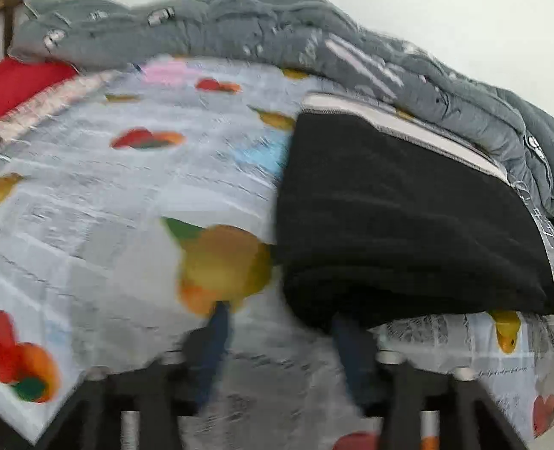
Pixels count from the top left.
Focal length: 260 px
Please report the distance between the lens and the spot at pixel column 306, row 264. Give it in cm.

11.7 cm

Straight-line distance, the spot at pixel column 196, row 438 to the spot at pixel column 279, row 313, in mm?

82 mm

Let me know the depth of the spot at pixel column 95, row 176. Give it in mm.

180 mm

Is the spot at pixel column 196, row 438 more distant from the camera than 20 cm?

no

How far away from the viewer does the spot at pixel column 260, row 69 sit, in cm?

46.3 cm

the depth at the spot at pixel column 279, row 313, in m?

0.135 m

